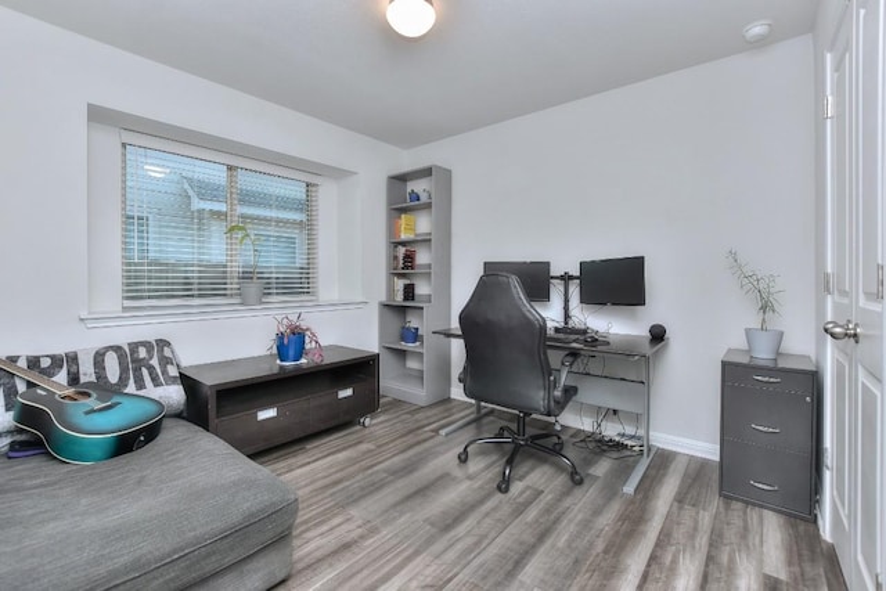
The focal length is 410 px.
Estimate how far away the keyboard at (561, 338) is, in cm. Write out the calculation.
Opposite edges: (546, 335), (580, 339)
Actual size ~ 21.6 cm
Size in the image = sqrt((580 - 546)**2 + (339 - 335)**2) = 34 px
Depth = focal length * actual size / size in the image = 410 * 21.6 / 34 = 260.5 cm
